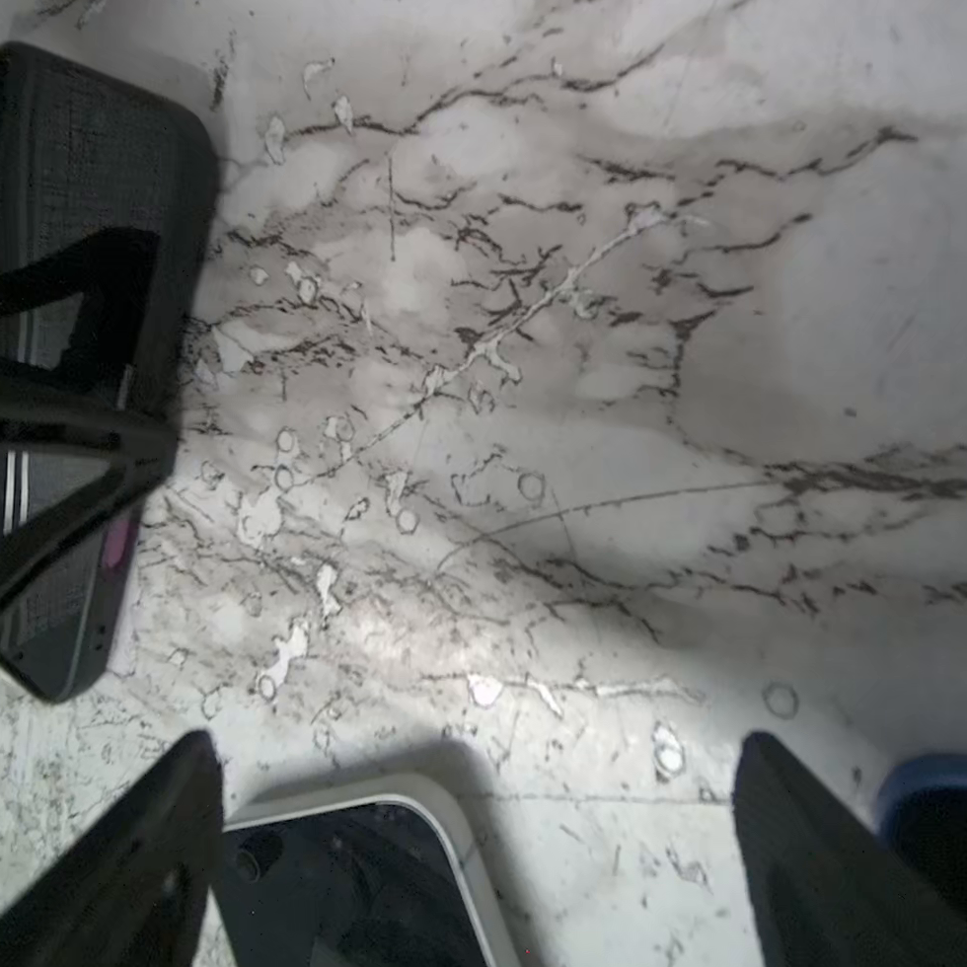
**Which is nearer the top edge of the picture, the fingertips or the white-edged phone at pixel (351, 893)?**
the fingertips

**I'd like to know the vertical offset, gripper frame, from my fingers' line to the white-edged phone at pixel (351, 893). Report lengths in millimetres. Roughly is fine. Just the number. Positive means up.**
-58

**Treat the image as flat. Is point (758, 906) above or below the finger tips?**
below

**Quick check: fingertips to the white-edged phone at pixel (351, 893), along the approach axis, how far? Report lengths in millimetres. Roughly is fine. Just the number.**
16

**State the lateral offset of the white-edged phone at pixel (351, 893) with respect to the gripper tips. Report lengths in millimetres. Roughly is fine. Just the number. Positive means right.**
-25

